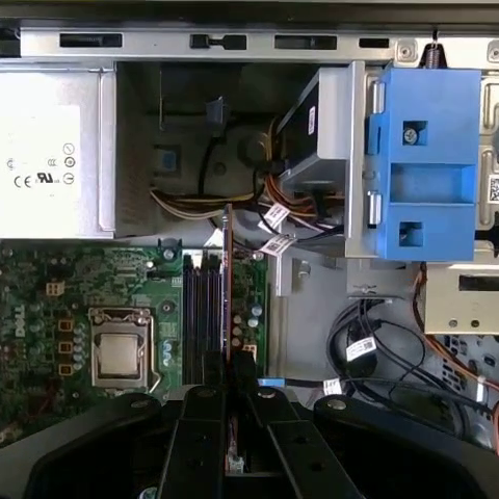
Question: how far away is the blue drive bracket near (422,151) from the camera in this shot
a: 0.06 m
b: 0.17 m
c: 0.08 m
d: 0.12 m
Answer: b: 0.17 m

Question: Give the true size of the blue drive bracket near (422,151) along its longest axis.
a: 0.15 m
b: 0.08 m
Answer: b: 0.08 m

Question: Let's figure out how wide the blue drive bracket near (422,151) is.
a: 0.12 m
b: 0.07 m
c: 0.04 m
Answer: c: 0.04 m

